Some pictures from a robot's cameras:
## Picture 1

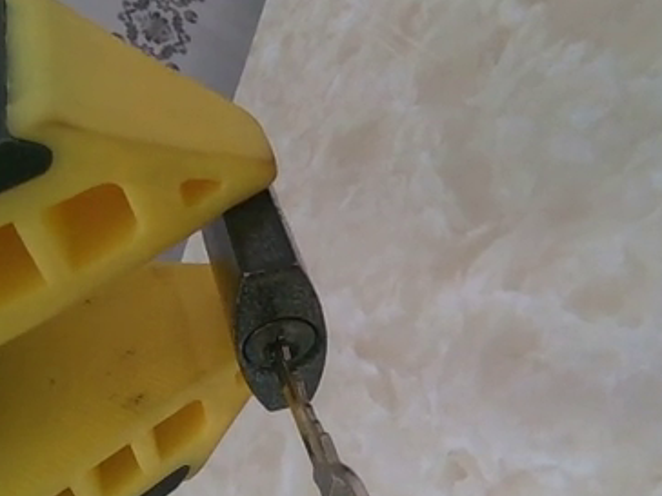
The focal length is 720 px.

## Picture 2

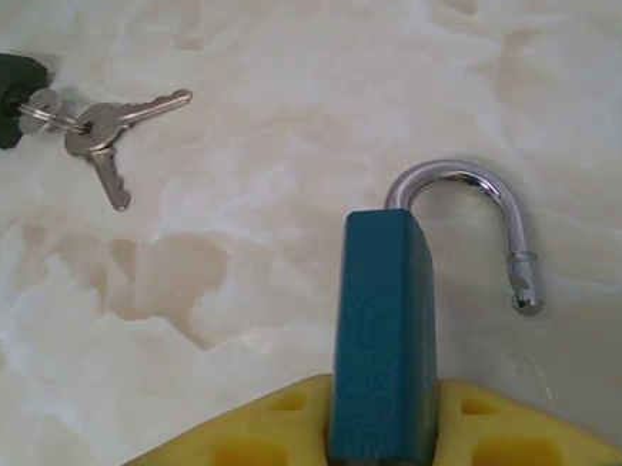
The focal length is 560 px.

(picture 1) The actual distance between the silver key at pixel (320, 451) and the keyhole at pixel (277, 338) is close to 18 mm.
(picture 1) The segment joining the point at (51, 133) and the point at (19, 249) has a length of 19 mm.
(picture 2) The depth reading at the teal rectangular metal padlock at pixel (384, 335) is 72 mm.
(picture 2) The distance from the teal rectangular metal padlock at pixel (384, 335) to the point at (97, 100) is 153 mm.
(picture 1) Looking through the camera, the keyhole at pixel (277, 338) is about 101 mm away.
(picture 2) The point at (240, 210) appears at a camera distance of 152 mm.
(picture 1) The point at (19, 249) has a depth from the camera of 86 mm.
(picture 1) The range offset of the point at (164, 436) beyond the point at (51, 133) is 47 mm.
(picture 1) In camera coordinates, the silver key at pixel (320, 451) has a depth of 92 mm.
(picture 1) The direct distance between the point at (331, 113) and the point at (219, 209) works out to 397 mm.
